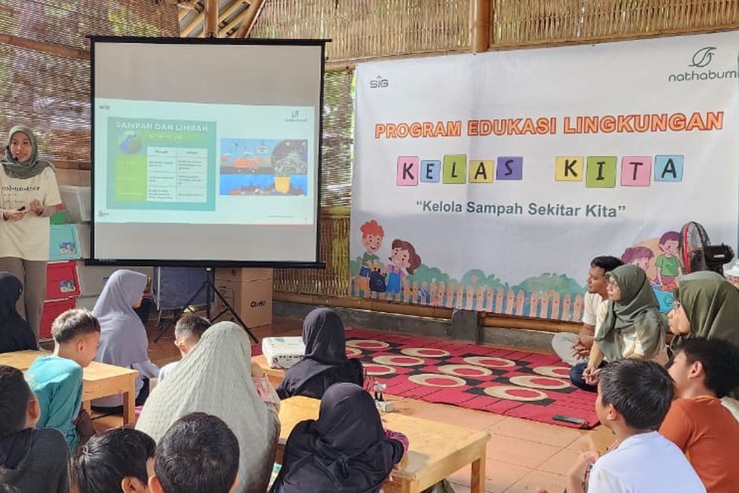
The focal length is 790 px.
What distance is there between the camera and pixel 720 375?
2.32 meters

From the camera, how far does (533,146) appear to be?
5.77 m

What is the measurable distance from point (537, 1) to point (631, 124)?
1200 mm

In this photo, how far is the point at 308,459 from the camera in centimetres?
206

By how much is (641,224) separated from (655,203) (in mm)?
168

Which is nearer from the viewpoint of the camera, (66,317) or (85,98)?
(66,317)

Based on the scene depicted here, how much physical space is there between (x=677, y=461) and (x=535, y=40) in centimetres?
457

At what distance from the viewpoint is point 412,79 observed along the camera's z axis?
631 centimetres

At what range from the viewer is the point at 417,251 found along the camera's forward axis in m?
6.35

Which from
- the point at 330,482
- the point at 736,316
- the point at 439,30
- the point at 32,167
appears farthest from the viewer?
the point at 439,30

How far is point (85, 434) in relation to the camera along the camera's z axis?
11.8 feet

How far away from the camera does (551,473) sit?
134 inches

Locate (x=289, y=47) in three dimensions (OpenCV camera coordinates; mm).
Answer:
(-566, -1406, 5564)

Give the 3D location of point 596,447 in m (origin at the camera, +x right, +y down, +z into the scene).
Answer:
(1.02, 0.90, 3.53)

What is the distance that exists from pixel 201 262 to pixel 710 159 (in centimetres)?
352

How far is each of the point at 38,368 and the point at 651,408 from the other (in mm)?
2042

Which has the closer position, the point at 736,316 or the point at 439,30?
the point at 736,316

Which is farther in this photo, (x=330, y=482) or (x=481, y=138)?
(x=481, y=138)

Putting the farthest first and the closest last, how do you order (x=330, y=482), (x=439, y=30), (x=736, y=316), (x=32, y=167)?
(x=439, y=30) → (x=32, y=167) → (x=736, y=316) → (x=330, y=482)

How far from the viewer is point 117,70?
5.53m

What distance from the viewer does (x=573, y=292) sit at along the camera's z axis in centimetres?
564

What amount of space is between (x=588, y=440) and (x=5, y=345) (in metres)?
2.94

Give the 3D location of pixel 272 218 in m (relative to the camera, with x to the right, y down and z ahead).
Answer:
(-0.70, -0.20, 5.66)
